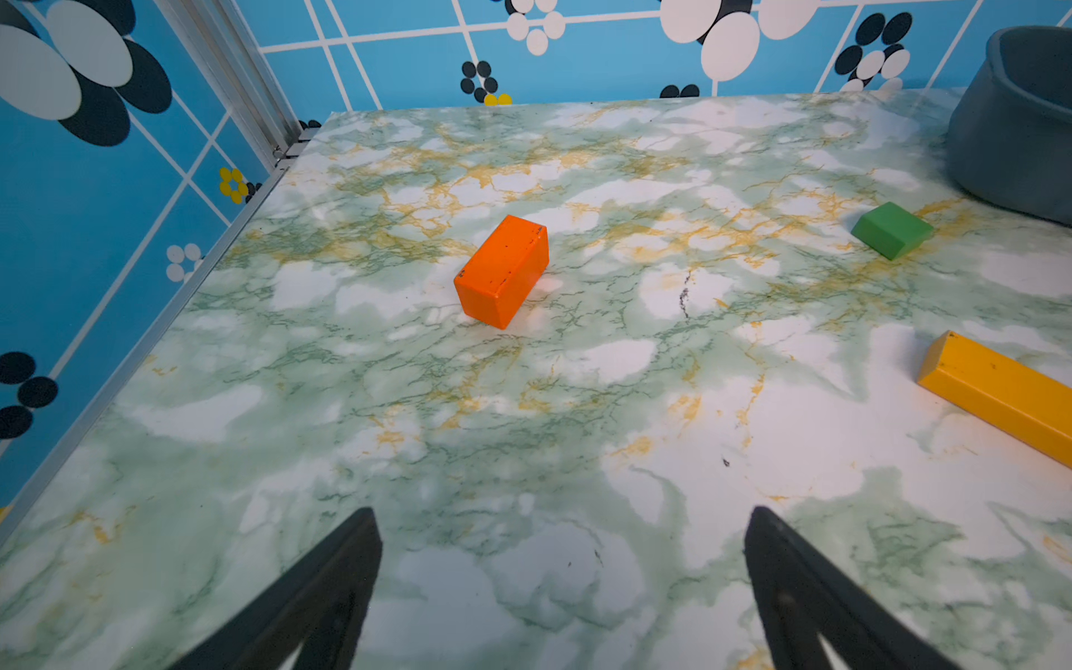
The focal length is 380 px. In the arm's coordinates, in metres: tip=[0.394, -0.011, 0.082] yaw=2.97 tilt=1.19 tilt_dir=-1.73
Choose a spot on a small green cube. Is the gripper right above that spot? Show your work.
Small green cube: pixel (891, 229)
Going straight down, the gripper lands at: (559, 577)
Offset right in the image ≈ 0.217 m
Offset up in the image ≈ 0.173 m
Image right, in the arm's axes = (cos(yaw), sin(yaw)) = (cos(2.97), sin(2.97)) = (-0.985, 0.171)
Image up, in the arm's axes = (-sin(yaw), cos(yaw)) = (-0.171, -0.985)
Move = offset right · image right + offset up · image up = 0.217 · (-0.985, 0.171) + 0.173 · (-0.171, -0.985) = (-0.243, -0.133) m
New position = tip + move = (0.394, -0.011) + (-0.243, -0.133) = (0.151, -0.144) m
Length of the move = √((-0.243)² + (-0.133)²) = 0.277 m
Lined up (within 0.02 m)? 0.277 ≥ 0.02, so no
